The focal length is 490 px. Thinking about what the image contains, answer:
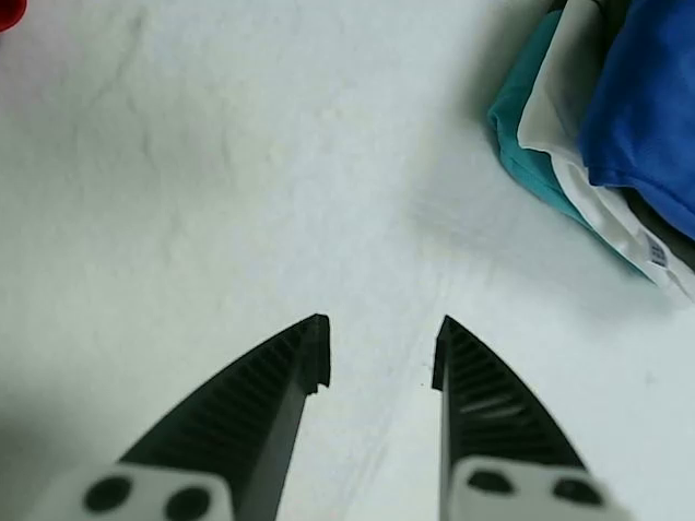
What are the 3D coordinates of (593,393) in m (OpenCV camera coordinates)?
(0.138, 0.075, 0.283)

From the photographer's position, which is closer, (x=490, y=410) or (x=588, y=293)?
(x=490, y=410)

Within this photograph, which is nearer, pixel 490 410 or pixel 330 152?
pixel 490 410

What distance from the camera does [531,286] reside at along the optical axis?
0.899 feet

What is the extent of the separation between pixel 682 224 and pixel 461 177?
10.1 cm

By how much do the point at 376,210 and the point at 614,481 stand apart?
0.20m

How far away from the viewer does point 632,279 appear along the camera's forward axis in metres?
0.29

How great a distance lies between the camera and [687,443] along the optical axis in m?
0.30

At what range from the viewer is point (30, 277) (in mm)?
206

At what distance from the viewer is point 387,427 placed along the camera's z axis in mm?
249

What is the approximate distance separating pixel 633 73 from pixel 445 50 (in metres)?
0.10

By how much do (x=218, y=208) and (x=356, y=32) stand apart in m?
0.11

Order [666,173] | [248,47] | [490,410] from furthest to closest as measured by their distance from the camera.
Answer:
[248,47]
[666,173]
[490,410]

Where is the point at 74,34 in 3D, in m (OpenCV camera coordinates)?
(-0.118, -0.098, 0.213)

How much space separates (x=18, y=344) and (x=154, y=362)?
5.4cm

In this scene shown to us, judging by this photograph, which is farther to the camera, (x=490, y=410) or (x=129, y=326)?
(x=129, y=326)

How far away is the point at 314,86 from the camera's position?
0.795ft

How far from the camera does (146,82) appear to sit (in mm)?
221

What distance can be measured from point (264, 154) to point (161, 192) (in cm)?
5.0

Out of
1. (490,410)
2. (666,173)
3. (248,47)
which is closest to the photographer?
(490,410)

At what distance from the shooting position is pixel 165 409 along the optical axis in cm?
22.0

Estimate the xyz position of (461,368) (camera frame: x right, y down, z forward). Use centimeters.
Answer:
(2.5, 2.4, 11.1)

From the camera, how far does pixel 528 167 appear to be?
10.19 inches
